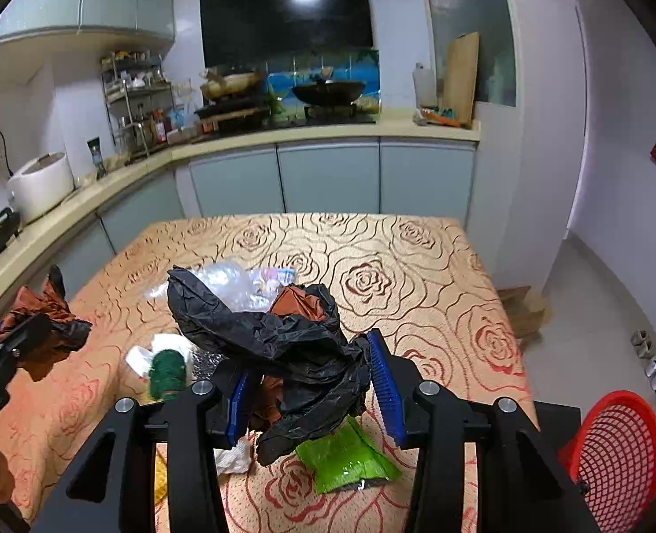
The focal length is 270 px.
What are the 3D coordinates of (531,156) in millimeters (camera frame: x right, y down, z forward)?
(605, -327, 587)

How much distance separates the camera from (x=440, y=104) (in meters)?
1.030

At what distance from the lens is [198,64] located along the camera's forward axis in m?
1.051

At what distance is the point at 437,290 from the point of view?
0.298 m

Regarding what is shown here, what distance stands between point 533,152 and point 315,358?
87.0 cm

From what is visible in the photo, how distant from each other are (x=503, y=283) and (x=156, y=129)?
1.669 metres

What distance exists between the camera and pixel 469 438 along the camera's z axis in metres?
0.060

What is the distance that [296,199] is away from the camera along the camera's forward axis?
0.991 meters

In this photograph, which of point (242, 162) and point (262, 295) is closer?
point (262, 295)

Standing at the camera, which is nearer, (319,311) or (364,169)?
(319,311)

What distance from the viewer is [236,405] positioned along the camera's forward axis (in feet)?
0.226

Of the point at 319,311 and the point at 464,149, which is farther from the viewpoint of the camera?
the point at 464,149

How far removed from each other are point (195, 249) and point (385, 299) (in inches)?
12.39

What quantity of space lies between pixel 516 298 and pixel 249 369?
1.090 m

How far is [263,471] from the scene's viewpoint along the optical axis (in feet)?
0.492

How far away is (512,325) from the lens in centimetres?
78.1

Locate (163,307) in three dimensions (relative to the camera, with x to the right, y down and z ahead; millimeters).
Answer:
(-212, 52, 303)

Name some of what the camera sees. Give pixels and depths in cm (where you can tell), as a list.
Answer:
- black plastic bag (275,330): 8.4 cm
- red basket (618,457)
- green packet (345,460): 13.9 cm
